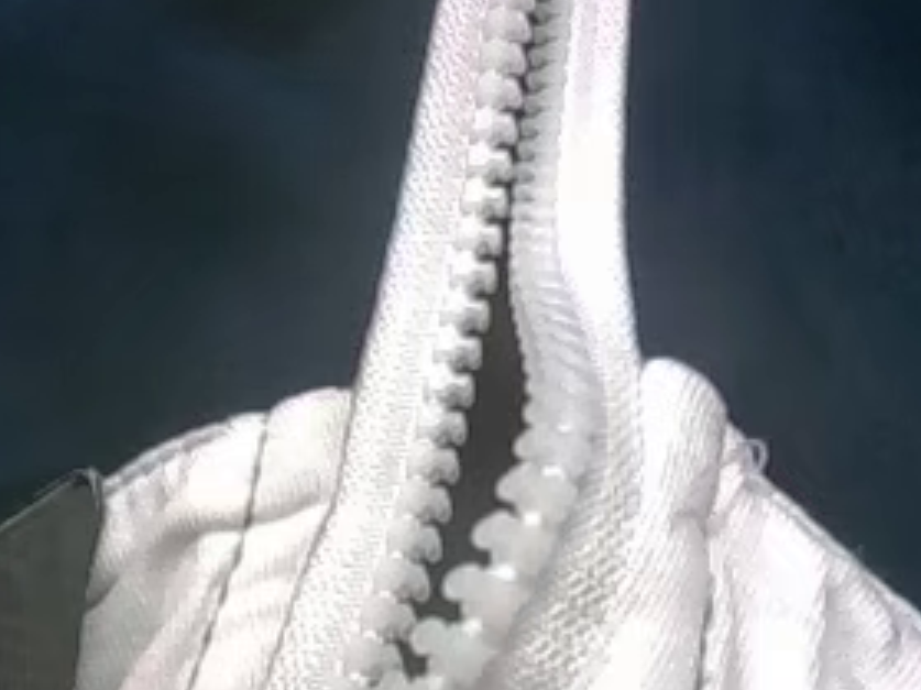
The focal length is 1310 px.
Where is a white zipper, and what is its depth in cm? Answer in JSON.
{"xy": [493, 199], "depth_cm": 9.5}
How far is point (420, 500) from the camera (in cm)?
8.7
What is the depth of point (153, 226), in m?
0.108
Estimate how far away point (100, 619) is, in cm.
9.8
